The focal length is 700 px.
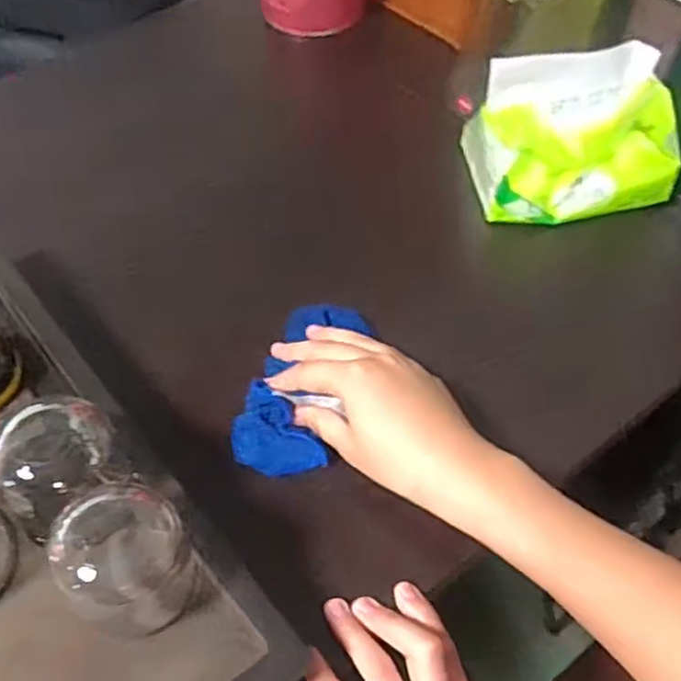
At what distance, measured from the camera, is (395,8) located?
0.697 m

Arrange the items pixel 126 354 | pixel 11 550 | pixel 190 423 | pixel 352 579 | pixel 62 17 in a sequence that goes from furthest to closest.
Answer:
pixel 62 17
pixel 126 354
pixel 190 423
pixel 352 579
pixel 11 550

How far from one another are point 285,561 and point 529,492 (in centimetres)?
13.8

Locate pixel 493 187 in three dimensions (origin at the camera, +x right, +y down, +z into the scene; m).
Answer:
(0.107, -0.104, 0.527)

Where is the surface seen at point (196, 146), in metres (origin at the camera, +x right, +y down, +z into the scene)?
(-0.164, -0.211, 0.818)

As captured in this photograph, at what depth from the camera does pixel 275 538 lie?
384mm

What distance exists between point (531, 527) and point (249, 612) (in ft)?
0.469

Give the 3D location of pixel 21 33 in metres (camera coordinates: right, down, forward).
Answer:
(-0.511, -0.480, 1.175)

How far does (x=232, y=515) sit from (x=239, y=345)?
136mm

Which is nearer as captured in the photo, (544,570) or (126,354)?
(544,570)

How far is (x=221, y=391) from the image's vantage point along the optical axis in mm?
453

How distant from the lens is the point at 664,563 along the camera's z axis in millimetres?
321

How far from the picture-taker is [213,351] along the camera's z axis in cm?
48.1

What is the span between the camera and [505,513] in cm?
34.2

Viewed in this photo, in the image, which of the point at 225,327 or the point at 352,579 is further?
the point at 225,327

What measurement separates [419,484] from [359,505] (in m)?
0.051

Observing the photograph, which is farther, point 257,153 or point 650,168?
point 257,153

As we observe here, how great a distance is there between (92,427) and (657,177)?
42.4 centimetres

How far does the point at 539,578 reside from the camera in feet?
1.089

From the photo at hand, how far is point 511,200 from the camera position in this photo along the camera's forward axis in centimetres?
52.2

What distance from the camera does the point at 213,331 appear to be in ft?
1.645

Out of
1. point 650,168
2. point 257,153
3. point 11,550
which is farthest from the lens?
point 257,153

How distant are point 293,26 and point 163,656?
572 mm
